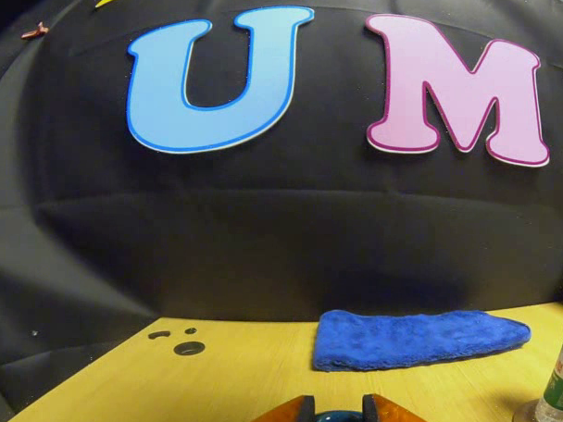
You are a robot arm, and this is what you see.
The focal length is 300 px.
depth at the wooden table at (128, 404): 0.249 meters
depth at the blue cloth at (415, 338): 0.373 meters
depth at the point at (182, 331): 0.511 meters
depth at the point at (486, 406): 0.189 meters
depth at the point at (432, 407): 0.216 meters
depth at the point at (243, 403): 0.273 meters
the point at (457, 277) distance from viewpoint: 0.438 meters
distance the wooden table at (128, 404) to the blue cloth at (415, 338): 0.428 meters
